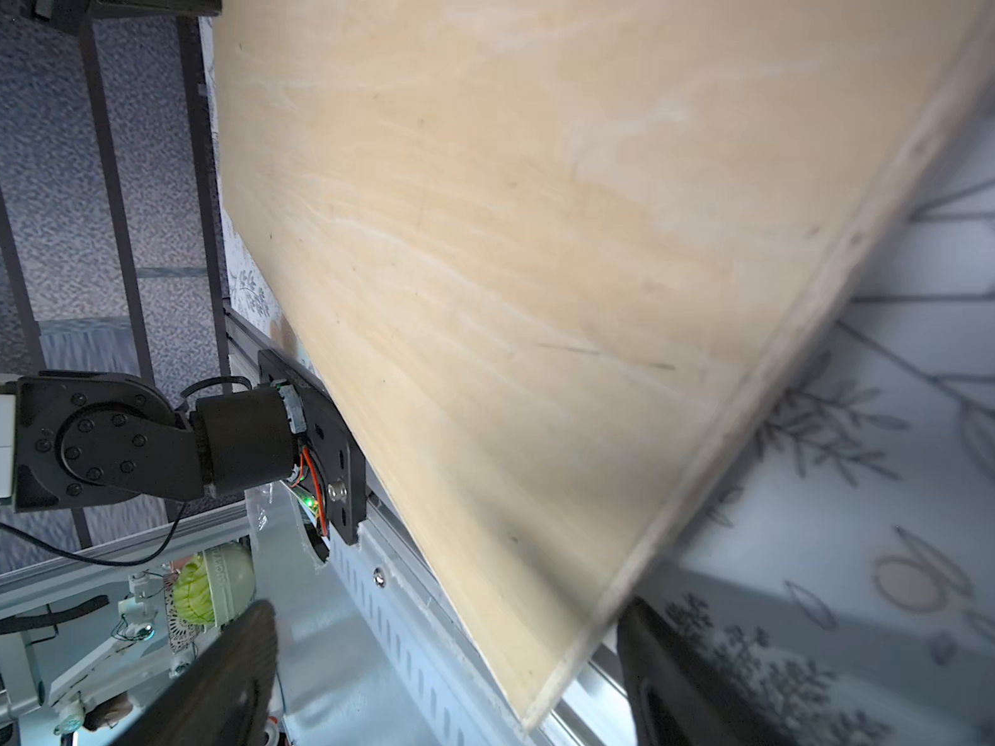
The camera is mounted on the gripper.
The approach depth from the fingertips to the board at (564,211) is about 2.7 centimeters.
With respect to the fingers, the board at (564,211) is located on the right.
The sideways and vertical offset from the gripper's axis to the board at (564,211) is 2.4 centimeters right and 7.8 centimeters up.
